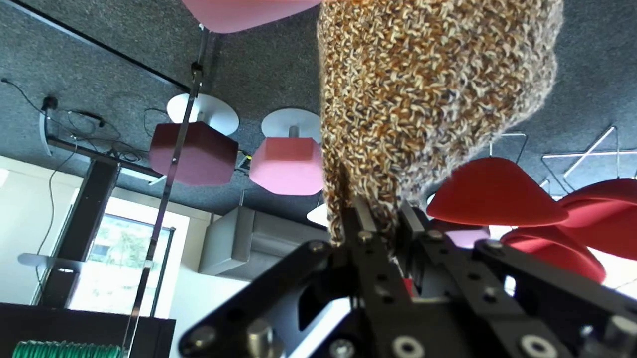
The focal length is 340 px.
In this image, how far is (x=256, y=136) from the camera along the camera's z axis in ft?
7.87

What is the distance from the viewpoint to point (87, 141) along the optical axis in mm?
2515

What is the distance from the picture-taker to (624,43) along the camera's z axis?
64.20 inches

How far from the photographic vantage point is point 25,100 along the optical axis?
213.0 centimetres

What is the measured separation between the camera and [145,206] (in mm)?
3352

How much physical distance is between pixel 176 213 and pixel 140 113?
1532 mm

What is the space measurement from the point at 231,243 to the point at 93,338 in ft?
4.25

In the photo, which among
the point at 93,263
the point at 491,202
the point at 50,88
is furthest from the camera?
the point at 93,263

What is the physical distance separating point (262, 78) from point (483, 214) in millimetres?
1378

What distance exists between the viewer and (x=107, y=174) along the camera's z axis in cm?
254.8

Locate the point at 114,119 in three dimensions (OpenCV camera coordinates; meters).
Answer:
(-1.327, -0.394, 2.276)

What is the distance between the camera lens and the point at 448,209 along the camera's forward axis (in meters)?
1.88

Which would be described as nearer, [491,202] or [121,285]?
[491,202]

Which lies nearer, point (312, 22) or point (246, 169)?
point (312, 22)

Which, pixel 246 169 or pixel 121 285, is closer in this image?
pixel 246 169

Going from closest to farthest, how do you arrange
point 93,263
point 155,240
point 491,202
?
point 155,240 → point 491,202 → point 93,263

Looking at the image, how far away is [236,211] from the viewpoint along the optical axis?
318.3 centimetres

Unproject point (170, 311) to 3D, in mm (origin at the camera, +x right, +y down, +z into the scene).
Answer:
(-1363, 1275, 3261)

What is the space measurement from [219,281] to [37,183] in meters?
1.84

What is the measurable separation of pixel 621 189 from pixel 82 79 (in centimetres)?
294.4

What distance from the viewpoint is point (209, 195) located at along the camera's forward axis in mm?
3280

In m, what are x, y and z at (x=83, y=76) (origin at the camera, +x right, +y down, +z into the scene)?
(-1.307, -0.580, 1.940)

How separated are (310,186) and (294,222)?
1525 mm
